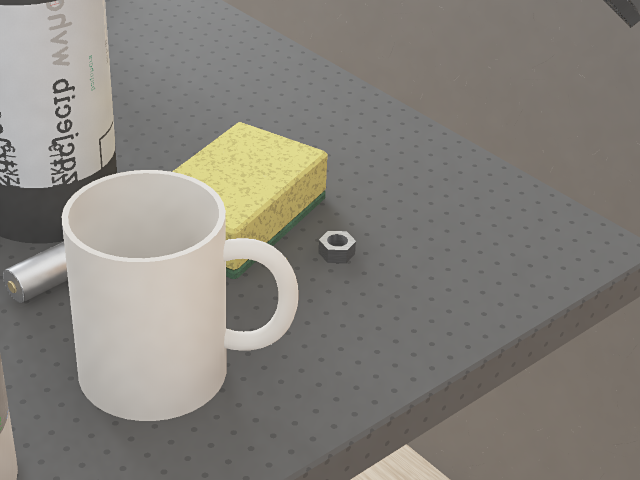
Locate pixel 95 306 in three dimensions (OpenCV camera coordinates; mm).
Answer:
(-106, 32, 568)

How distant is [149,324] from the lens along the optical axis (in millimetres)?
568

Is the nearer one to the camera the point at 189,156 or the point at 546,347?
the point at 546,347

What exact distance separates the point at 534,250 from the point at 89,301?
0.294 meters

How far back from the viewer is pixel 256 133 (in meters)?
0.768

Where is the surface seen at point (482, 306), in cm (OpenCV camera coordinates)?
(9.3, 3.8, 69.0)

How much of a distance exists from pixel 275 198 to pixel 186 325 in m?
0.154

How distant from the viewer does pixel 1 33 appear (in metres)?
0.641

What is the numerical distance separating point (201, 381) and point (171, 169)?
8.94 inches

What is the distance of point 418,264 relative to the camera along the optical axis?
0.720 m

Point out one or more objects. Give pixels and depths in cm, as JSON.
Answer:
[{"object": "mug", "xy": [162, 303], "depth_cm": 56.2}]

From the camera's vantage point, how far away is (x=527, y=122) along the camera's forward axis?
1.284m

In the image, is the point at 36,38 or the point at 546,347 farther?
the point at 546,347

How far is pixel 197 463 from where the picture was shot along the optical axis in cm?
58.2

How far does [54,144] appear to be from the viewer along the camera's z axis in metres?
0.685

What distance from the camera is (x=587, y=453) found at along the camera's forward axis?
1405 mm

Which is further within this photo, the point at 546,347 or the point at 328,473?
the point at 546,347

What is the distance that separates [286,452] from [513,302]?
0.179 m
